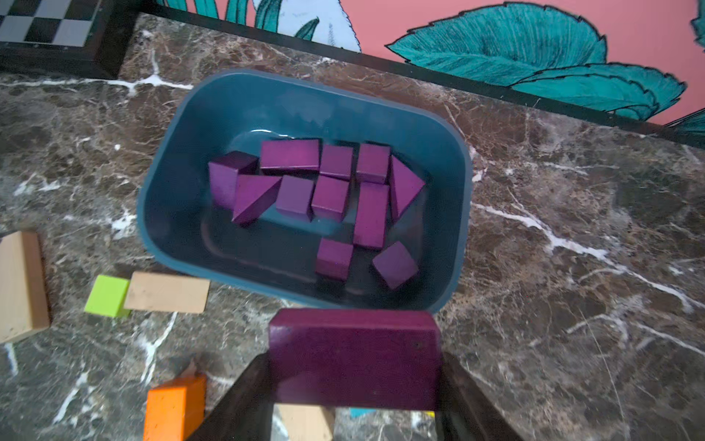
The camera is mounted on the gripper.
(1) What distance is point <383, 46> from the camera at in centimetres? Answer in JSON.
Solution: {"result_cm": 31.6}
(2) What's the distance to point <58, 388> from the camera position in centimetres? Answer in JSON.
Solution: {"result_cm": 21.2}
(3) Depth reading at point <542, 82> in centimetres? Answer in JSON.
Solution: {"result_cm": 30.5}
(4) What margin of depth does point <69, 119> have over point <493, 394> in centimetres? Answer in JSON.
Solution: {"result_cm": 5.7}
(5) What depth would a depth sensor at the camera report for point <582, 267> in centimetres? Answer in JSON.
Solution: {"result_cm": 24.5}
